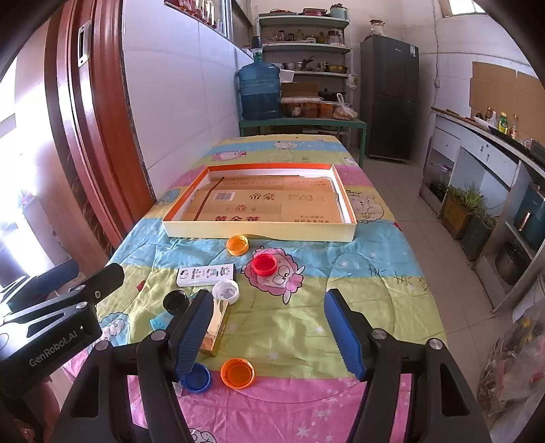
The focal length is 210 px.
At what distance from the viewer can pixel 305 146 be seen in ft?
2.184

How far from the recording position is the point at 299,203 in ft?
1.205

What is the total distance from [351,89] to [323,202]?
219.1cm

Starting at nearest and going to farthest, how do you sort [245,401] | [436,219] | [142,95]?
[245,401]
[142,95]
[436,219]

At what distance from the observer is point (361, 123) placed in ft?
3.508

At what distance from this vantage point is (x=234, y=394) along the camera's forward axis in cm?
14.9

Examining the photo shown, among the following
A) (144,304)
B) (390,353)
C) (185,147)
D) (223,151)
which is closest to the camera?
(390,353)

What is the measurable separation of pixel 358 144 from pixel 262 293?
262.0 cm

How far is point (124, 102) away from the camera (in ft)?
0.901

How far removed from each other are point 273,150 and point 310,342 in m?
0.603

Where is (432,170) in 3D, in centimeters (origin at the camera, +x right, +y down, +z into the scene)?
(127.8, -53.8, 121.7)

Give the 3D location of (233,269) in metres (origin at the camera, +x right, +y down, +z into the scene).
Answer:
(-0.045, 0.039, 0.256)

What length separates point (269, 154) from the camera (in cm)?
61.4

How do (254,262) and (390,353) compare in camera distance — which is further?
(254,262)

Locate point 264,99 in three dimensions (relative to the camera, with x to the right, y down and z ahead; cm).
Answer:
(-3.7, -87.3, 110.5)

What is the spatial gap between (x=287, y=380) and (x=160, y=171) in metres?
0.505

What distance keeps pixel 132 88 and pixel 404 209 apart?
1.595 m

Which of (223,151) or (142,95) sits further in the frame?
(223,151)

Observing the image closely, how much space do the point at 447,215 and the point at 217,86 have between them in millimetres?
1554

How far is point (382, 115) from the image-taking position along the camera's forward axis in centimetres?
169.0

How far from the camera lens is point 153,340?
6.7cm

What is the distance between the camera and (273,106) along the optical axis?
3.720ft

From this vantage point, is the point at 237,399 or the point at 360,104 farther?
the point at 360,104
